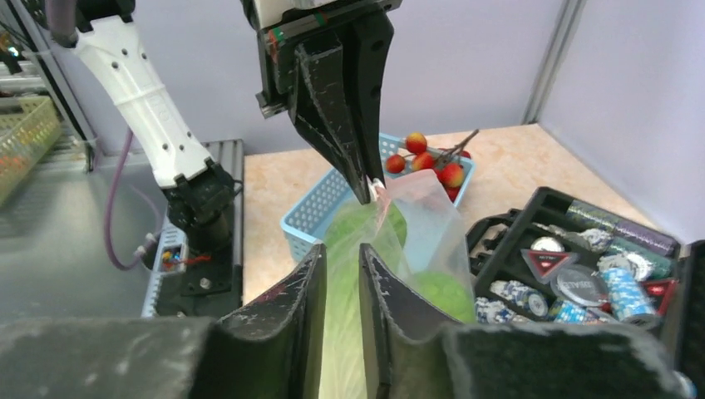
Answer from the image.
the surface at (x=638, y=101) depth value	66 centimeters
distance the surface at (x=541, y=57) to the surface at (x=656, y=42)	25 centimeters
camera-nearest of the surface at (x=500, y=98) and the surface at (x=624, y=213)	the surface at (x=624, y=213)
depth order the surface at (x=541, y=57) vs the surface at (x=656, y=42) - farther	the surface at (x=541, y=57)
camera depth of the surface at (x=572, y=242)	52 centimeters
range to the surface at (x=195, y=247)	54 centimeters
